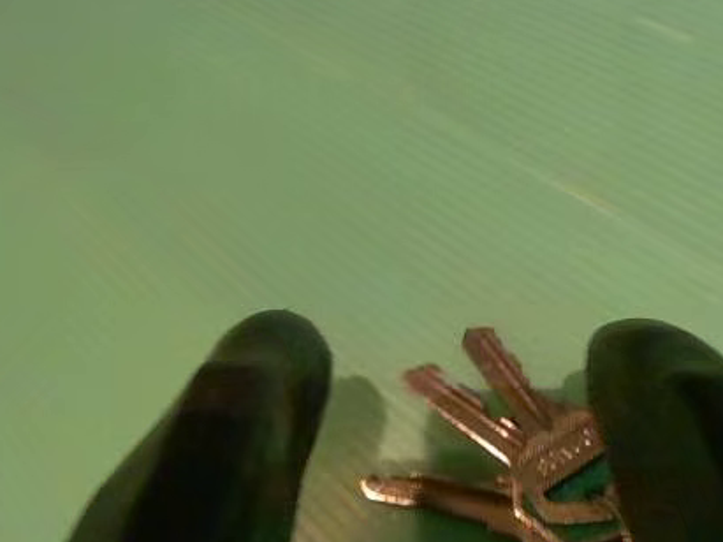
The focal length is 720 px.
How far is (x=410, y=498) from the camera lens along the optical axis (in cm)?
13.1

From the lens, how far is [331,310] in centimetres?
16.1

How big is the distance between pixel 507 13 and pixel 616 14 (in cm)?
2.8

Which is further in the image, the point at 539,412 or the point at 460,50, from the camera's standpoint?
the point at 460,50

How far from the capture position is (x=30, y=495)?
6.32 inches

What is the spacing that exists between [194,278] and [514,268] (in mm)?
77

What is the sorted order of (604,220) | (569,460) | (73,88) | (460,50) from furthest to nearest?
(73,88)
(460,50)
(604,220)
(569,460)

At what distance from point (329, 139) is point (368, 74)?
22 millimetres

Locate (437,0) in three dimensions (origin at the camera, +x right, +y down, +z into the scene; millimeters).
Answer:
(21, -74, 195)

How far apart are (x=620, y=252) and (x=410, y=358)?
4.9 centimetres

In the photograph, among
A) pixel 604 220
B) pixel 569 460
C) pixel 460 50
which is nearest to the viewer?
pixel 569 460

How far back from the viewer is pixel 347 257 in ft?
0.54

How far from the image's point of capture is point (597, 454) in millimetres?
120

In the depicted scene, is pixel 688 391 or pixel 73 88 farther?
pixel 73 88

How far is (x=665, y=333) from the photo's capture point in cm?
9.1

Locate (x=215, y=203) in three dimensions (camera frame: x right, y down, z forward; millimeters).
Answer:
(-37, -17, 185)

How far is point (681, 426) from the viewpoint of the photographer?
0.07m

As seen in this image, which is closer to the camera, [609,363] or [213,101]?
[609,363]

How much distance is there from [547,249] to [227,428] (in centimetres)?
9.7

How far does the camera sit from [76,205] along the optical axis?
0.20 metres

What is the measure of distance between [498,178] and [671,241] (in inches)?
1.59

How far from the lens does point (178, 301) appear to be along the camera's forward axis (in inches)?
6.88

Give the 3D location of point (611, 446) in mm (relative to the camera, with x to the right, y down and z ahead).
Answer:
(34, 24, 96)
